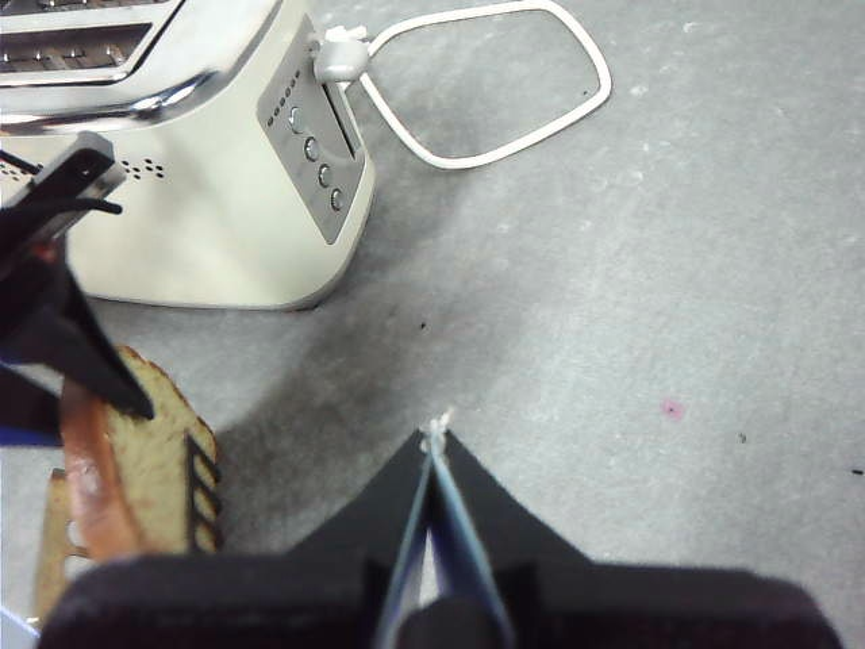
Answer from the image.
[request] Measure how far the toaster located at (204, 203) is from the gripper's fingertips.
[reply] 24.8 cm
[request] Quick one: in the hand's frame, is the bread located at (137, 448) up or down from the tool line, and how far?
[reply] down: 8.0 cm
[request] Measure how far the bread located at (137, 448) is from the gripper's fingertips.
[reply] 20.1 cm
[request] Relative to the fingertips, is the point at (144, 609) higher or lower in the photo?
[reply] lower
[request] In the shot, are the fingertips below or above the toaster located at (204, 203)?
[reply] below
